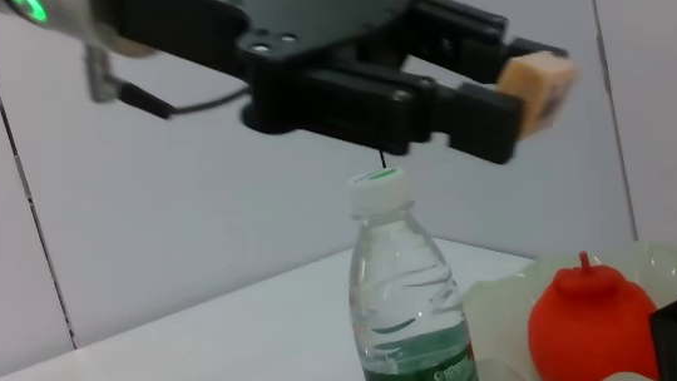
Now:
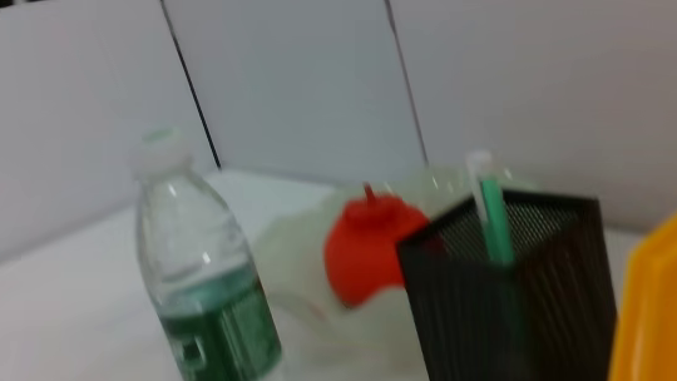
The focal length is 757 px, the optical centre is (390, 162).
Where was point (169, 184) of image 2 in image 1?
[389, 228]
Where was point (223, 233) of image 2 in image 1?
[439, 287]
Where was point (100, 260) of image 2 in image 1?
[285, 312]
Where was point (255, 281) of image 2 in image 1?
[467, 344]
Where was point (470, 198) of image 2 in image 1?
out of view
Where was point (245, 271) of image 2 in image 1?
[459, 331]
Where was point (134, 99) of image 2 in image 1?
[327, 158]
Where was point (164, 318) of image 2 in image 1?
[370, 374]
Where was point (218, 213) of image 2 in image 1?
[435, 265]
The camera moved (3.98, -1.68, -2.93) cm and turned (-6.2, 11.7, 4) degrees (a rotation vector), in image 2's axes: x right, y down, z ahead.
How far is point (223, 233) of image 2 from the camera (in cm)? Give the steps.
Same point in image 1: (439, 287)
Lens distortion: small
Without the rotation = (439, 287) rotated by (6.2, -11.7, -4) degrees = (290, 206)
Disparity in x = 290 - 223 = 67 px
Pixels from centre = 290 - 390 = -100 px
Depth = (focal length * move right - pixels from centre * move ahead) / disparity = (757 * 3.98 - (-100) * (-2.93)) / 67 = (3012.86 - 293) / 67 = 2719.86 / 67 = 40.6 cm
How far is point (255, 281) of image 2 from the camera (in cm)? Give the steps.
Same point in image 1: (467, 344)
Lens distortion: small
Without the rotation = (467, 344) rotated by (6.2, -11.7, -4) degrees = (321, 259)
Disparity in x = 321 - 255 = 66 px
Pixels from centre = 321 - 390 = -69 px
Depth = (focal length * move right - pixels from centre * move ahead) / disparity = (757 * 3.98 - (-69) * (-2.93)) / 66 = (3012.86 - 202.17) / 66 = 2810.69 / 66 = 42.6 cm
